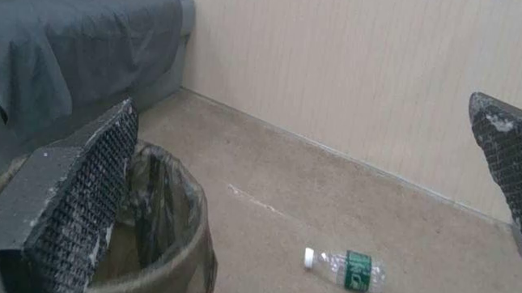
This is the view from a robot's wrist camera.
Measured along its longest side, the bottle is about eighteen centimetres.
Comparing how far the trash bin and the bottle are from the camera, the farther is the bottle.
